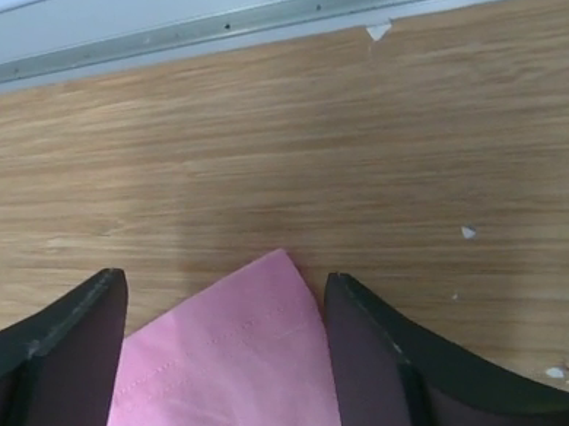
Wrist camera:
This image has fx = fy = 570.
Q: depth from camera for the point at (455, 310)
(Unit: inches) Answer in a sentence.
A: In camera coordinates, the point at (455, 310) has a depth of 5.6in.
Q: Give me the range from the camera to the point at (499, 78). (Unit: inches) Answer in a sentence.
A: From the lens, the point at (499, 78) is about 5.5in away.
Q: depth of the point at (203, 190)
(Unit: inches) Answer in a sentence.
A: From the lens, the point at (203, 190) is about 6.7in away.
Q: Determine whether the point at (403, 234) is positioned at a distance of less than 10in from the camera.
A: Yes.
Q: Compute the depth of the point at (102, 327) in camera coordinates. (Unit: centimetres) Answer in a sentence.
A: In this image, the depth of the point at (102, 327) is roughly 11.9cm.
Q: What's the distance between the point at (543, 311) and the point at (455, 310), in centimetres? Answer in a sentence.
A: The point at (543, 311) and the point at (455, 310) are 1.9cm apart.
